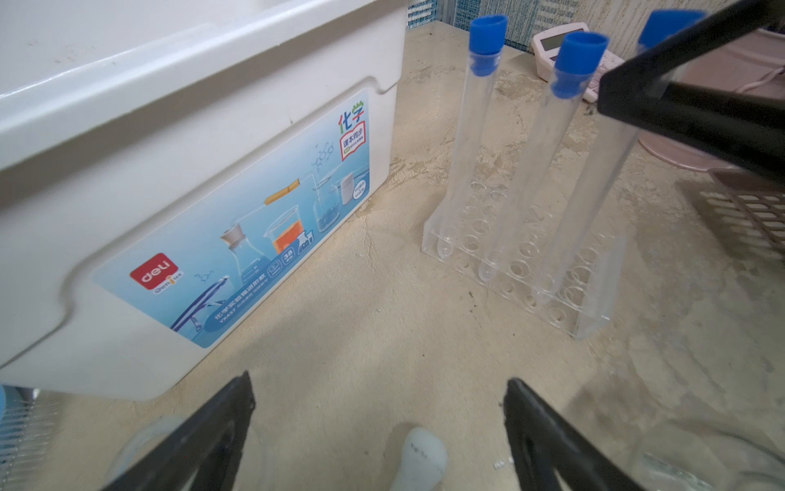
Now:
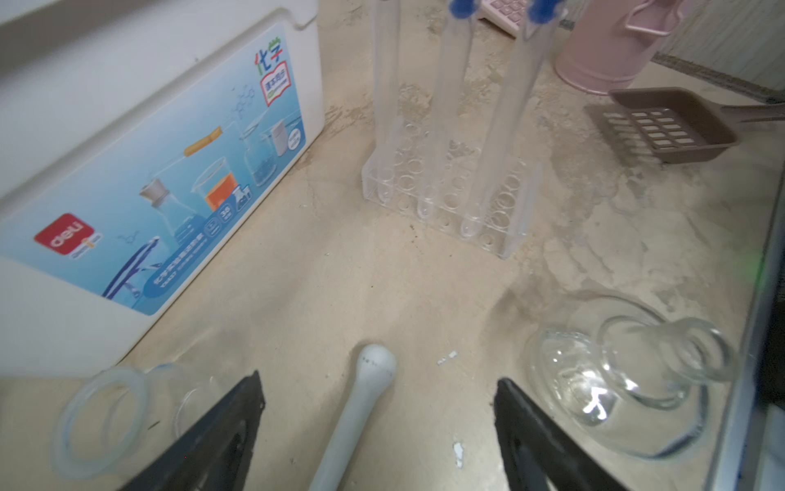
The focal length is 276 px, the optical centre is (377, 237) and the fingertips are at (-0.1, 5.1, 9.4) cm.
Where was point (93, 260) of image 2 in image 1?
[170, 295]
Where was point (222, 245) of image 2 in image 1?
[279, 285]
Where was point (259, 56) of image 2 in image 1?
[343, 117]
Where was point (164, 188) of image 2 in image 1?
[242, 233]
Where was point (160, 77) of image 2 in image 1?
[259, 137]
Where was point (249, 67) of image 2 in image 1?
[333, 127]
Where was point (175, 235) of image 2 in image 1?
[241, 275]
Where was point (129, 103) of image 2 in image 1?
[230, 159]
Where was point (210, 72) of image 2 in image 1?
[300, 131]
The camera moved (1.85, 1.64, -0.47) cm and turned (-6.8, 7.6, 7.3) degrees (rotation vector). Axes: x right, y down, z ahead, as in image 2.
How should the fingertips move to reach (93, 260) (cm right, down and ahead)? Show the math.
Same point in image 1: (170, 295)
Lens distortion: small, but non-square pixels can throw off triangulation
Depth by eye ≈ 13.9 cm
Right of the camera = (x - centre x) · depth / focal length = (93 - 377) · 13.9 / 276 = -14.3 cm
Down from the camera = (y - centre y) · depth / focal length = (260 - 237) · 13.9 / 276 = 1.2 cm
From the fingertips = (right, down, depth) - fingertips = (-14.3, 1.2, 13.9) - (-0.1, 5.1, 9.4) = (-14.2, -3.9, 4.5) cm
If I closed now, would that point be between the fingertips? no
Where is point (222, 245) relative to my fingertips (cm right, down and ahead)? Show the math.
Same point in image 1: (279, 285)
Lens distortion: small, but non-square pixels can throw off triangulation
Depth by eye ≈ 22.4 cm
Right of the camera = (x - centre x) · depth / focal length = (222 - 377) · 22.4 / 276 = -12.6 cm
Down from the camera = (y - centre y) · depth / focal length = (245 - 237) · 22.4 / 276 = 0.6 cm
From the fingertips = (right, down, depth) - fingertips = (-12.6, 0.6, 22.4) - (-0.1, 5.1, 9.4) = (-12.5, -4.5, 13.0) cm
If I closed now, would that point be between the fingertips? no
